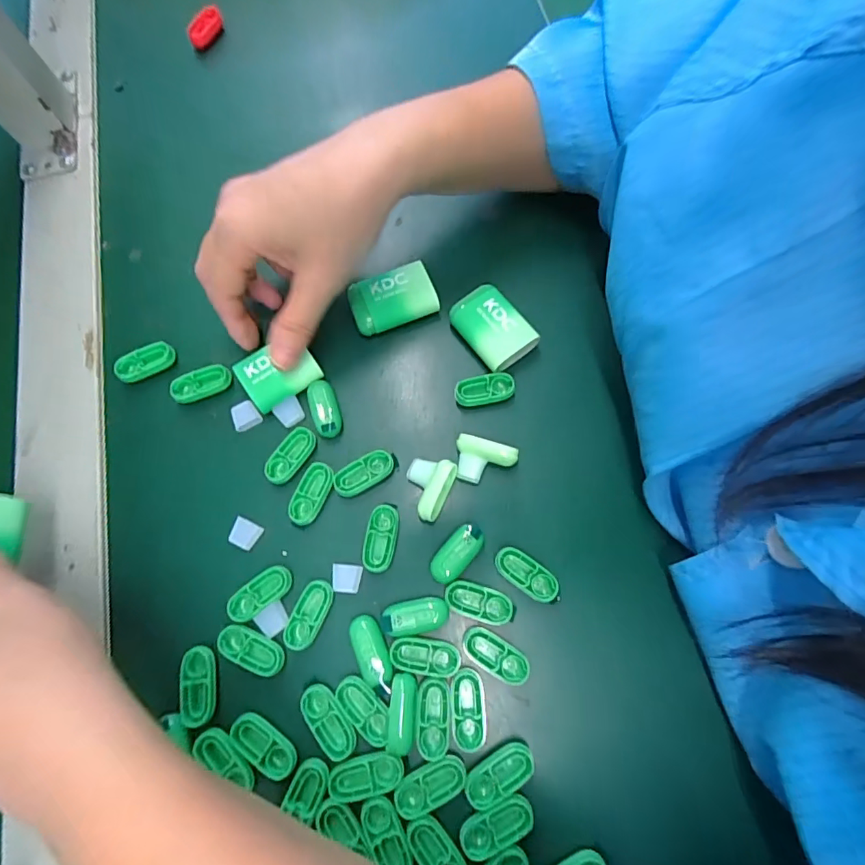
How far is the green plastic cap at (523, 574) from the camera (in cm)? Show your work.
Endpoints: (497, 553), (559, 597)
Real size: about 3.9 cm
Size in the image = sqrt((559 - 497)^2 + (597 - 553)^2) = 76 px
Focal length: about 480 px
Depth = focal length * real size / size in the image = 480 * 3.9 / 76 = 24.6 cm
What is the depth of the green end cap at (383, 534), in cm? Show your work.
Endpoints: (388, 504), (373, 573)
Real size: about 3.7 cm
Size in the image = sqrt((388 - 373)^2 + (573 - 504)^2) = 71 px
Depth = focal length * real size / size in the image = 480 * 3.7 / 71 = 25.0 cm
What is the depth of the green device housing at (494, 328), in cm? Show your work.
Endpoints: (466, 295), (520, 359)
Real size: about 4.9 cm
Size in the image = sqrt((520 - 466)^2 + (359 - 295)^2) = 84 px
Depth = focal length * real size / size in the image = 480 * 4.9 / 84 = 28.0 cm
